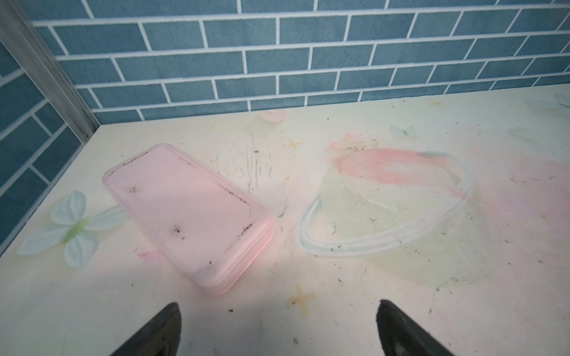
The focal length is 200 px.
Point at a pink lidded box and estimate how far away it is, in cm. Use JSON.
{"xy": [188, 215], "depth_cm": 19.7}
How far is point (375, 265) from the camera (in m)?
0.20
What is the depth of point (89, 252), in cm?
20.6
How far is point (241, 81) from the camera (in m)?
0.39
